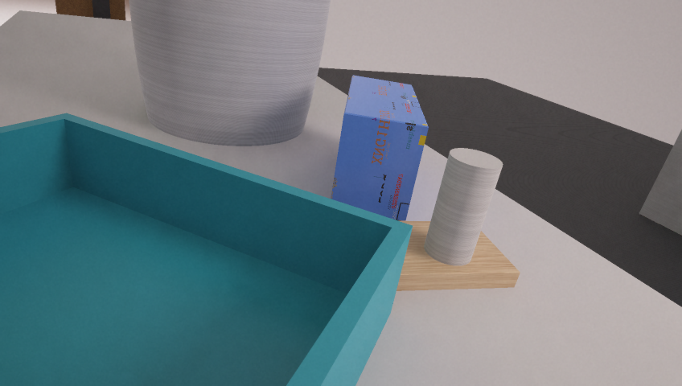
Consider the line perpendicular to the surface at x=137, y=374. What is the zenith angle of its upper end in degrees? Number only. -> 0
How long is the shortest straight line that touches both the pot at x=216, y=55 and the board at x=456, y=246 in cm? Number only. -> 17.4
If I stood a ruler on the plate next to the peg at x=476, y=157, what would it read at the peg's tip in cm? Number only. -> 6.8
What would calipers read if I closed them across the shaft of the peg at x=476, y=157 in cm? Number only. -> 3.2
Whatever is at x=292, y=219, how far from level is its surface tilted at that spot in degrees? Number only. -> 90
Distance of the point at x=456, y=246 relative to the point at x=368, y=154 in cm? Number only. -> 9.3
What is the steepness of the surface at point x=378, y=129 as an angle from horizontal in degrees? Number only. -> 90
